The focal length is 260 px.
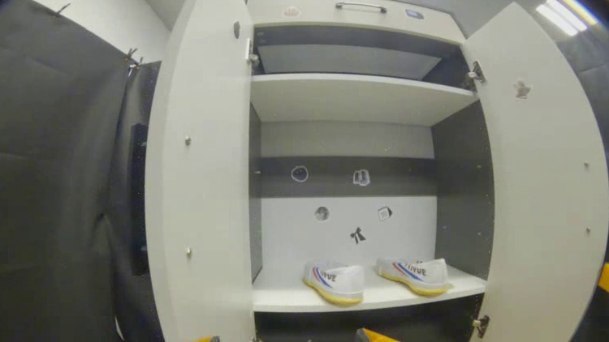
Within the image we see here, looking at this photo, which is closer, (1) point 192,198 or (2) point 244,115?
(1) point 192,198

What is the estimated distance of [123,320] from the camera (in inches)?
29.64

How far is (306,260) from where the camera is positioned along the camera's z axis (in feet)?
2.273

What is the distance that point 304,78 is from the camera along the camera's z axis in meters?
0.497

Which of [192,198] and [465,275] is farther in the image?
[465,275]

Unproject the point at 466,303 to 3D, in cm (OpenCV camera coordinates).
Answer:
(42.3, 35.2, 47.8)

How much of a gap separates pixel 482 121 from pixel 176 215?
63.5cm

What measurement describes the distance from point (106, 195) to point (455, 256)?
130.9cm

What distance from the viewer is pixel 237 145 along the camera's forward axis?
37.2 centimetres

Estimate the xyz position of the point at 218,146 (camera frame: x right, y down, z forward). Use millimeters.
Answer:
(-97, -34, 282)

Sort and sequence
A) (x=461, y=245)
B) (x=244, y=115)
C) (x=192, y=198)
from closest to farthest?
(x=192, y=198)
(x=244, y=115)
(x=461, y=245)

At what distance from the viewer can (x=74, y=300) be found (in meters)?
0.554

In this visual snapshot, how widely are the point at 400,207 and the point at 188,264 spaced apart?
66.8cm

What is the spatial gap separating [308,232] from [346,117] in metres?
0.385

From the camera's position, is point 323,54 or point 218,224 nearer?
point 218,224

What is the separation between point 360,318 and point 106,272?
1.015m

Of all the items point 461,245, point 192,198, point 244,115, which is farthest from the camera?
point 461,245

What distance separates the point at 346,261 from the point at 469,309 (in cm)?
39.1

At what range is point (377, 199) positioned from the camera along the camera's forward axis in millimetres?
729

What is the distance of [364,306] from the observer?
1.338 ft

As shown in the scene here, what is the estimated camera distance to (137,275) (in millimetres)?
824

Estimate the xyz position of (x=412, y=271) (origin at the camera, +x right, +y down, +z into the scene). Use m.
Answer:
(0.221, 0.219, 0.450)

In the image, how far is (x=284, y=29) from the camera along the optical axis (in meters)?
0.526
